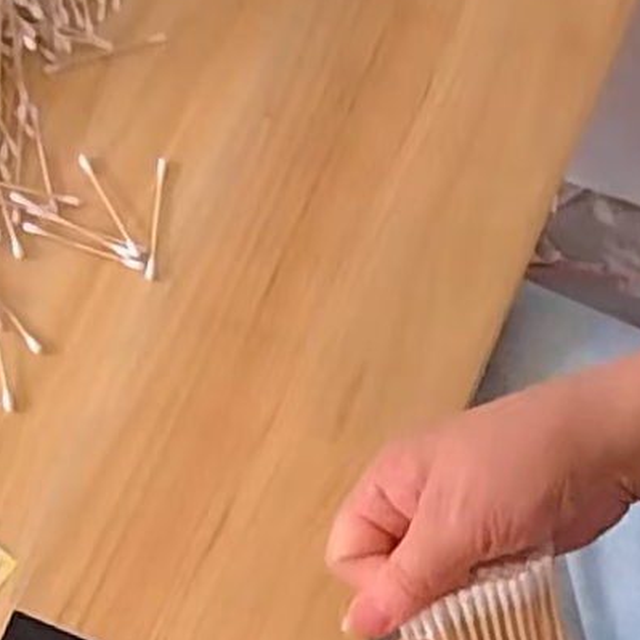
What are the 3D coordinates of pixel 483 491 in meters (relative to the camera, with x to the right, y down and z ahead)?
(0.055, 0.059, 0.335)

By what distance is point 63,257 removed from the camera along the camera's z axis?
52.6cm

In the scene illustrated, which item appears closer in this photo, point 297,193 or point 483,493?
point 483,493

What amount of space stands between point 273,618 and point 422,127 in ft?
0.90

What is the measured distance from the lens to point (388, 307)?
508 mm

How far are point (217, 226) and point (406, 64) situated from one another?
14.3 centimetres

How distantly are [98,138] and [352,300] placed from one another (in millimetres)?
169

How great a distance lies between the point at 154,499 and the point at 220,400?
0.06 meters

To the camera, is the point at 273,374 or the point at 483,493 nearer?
the point at 483,493

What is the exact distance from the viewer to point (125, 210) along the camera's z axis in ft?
1.75

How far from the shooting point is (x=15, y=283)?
520mm

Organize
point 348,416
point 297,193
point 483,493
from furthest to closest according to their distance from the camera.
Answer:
1. point 297,193
2. point 348,416
3. point 483,493

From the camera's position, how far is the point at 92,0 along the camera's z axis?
0.59 m

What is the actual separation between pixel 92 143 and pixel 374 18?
0.17 m

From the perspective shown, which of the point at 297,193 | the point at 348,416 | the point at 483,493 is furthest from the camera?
the point at 297,193

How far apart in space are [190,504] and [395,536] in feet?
0.46

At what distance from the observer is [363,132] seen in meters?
0.56

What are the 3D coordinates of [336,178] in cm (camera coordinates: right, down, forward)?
(0.8, -7.5, 54.8)

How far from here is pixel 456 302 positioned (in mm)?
510

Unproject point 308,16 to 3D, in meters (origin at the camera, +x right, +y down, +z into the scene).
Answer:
(-0.007, -0.169, 0.580)

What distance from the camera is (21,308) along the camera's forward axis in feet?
1.69

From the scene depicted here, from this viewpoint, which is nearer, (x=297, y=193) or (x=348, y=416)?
(x=348, y=416)

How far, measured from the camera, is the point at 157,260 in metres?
0.52
